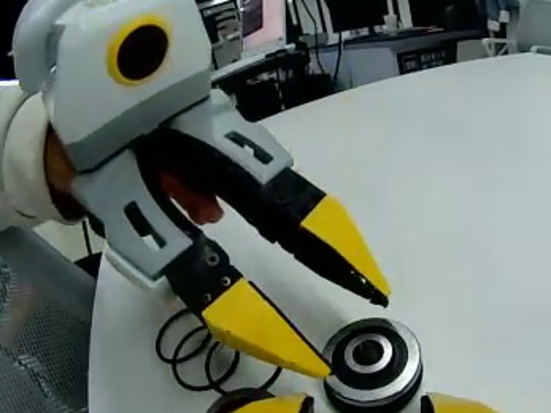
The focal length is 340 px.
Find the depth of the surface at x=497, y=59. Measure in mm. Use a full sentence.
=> The z-distance from the camera to the surface at x=497, y=59 is 694 mm.
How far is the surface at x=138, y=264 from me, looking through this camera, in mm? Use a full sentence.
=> From the viewpoint of this photo, the surface at x=138, y=264 is 115 mm away.
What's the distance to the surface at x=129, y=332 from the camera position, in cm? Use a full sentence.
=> In this image, the depth of the surface at x=129, y=332 is roughly 21.4 cm.
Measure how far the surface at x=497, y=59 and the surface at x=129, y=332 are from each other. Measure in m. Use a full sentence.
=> The direct distance between the surface at x=497, y=59 and the surface at x=129, y=332 works out to 0.964 m.
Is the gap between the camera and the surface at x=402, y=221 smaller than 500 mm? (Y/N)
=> Y.
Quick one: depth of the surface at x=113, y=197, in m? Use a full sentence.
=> The camera sees the surface at x=113, y=197 at a depth of 0.125 m.
